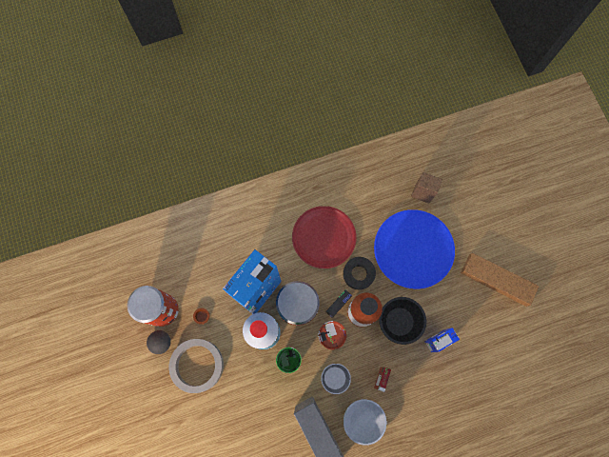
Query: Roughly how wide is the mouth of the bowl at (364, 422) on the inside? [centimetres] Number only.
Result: 7.5
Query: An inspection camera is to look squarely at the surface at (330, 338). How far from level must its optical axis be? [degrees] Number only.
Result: 90
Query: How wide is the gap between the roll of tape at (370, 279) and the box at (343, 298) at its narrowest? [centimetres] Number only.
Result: 1.3
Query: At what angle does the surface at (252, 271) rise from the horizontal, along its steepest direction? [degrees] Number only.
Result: 0
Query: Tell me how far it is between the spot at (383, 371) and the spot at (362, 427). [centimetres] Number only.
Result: 12.4
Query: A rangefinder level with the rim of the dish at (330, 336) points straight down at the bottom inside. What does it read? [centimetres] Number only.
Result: 0.6
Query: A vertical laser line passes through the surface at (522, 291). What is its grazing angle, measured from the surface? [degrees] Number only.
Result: 90
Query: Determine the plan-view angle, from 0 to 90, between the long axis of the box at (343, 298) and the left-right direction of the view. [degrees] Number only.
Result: 48
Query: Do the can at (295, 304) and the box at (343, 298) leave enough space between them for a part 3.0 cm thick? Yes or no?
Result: No.
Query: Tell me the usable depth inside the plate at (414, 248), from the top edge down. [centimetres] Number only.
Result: 1.0
